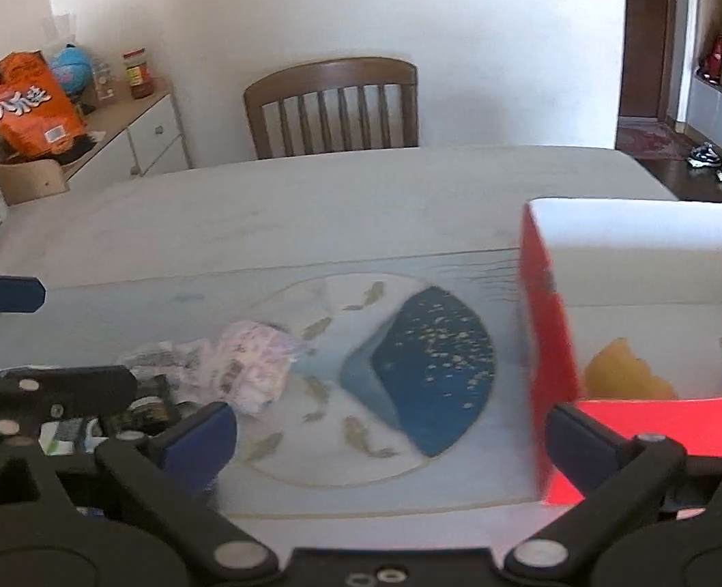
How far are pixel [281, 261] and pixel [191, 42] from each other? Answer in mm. Close to 1013 mm.
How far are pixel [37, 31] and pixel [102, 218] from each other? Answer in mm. Close to 904 mm.
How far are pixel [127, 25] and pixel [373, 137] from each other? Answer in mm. Close to 787 mm.
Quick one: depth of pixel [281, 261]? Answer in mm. About 549 mm.
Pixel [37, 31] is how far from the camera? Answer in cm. The depth is 108.3 cm.
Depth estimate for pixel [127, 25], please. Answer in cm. About 118.1 cm.
